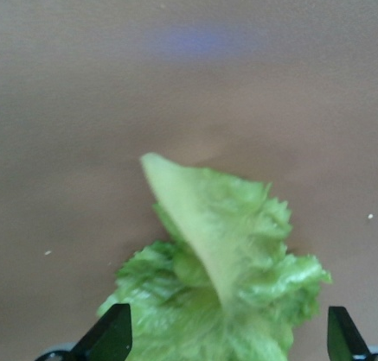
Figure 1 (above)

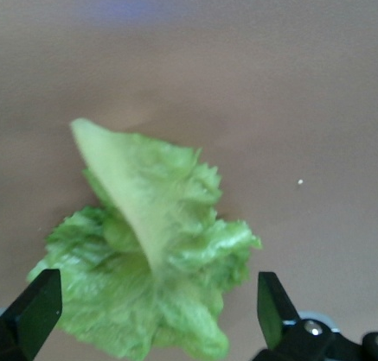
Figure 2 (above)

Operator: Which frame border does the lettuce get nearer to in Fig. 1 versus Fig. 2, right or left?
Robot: right
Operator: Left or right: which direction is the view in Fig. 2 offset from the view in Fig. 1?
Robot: right
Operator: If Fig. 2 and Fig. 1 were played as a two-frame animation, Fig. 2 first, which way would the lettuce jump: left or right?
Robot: right
